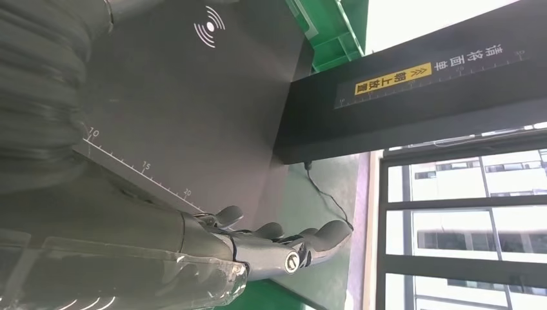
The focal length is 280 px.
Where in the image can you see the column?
(419,97)

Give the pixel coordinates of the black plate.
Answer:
[193, 97]

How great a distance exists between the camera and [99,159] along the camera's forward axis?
0.217 metres
